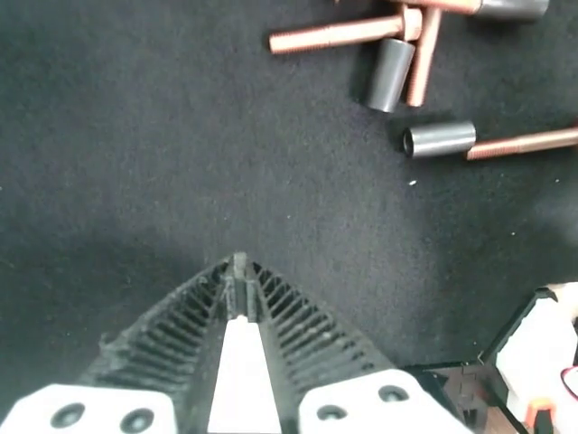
width across the short sleeve: 1.6 cm
depth of the short sleeve: 21.3 cm
3D distance between the bolt shank at pixel x=424, y=54 and the short sleeve at pixel x=390, y=74: 2.0 cm
